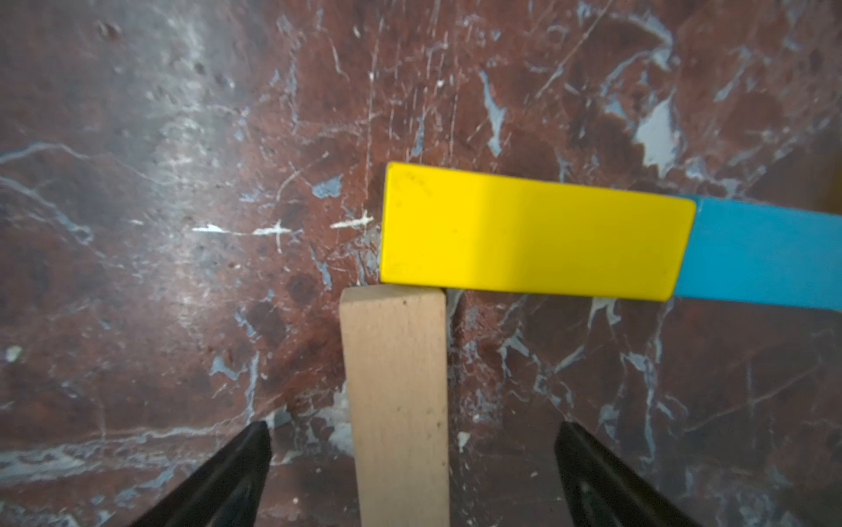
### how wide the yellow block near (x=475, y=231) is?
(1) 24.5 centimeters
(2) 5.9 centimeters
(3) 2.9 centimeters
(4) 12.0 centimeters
3

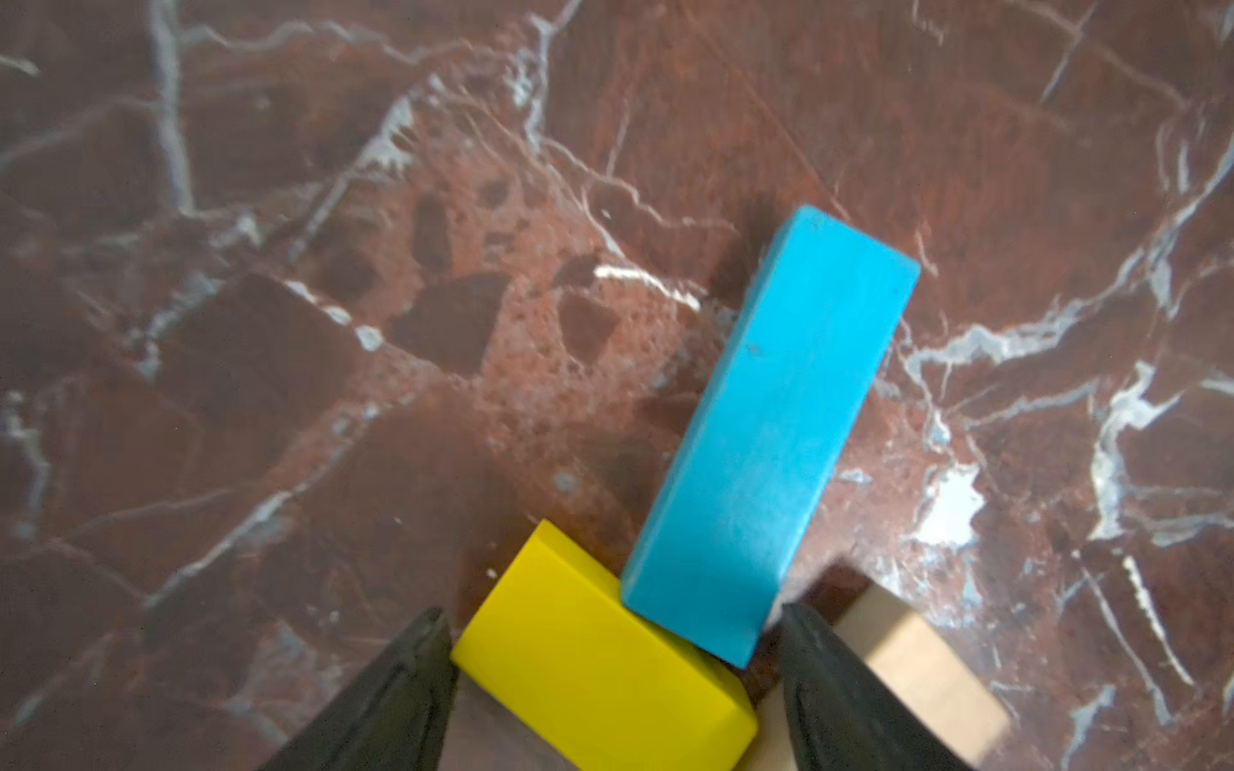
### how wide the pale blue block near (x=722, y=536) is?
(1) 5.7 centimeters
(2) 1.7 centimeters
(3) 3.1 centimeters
3

